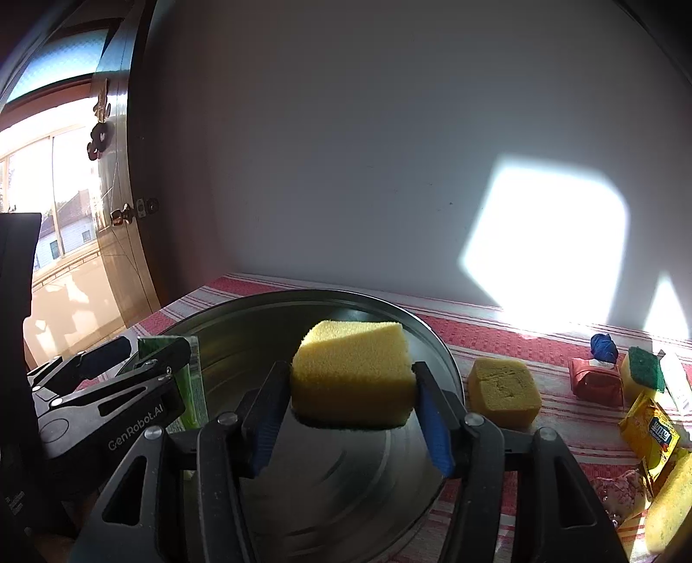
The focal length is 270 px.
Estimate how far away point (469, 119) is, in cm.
26.0
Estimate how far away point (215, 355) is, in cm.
25.3
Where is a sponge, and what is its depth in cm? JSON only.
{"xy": [351, 376], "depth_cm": 10.6}
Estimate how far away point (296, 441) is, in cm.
17.8
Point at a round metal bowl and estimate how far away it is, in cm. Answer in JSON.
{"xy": [335, 495], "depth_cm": 13.6}
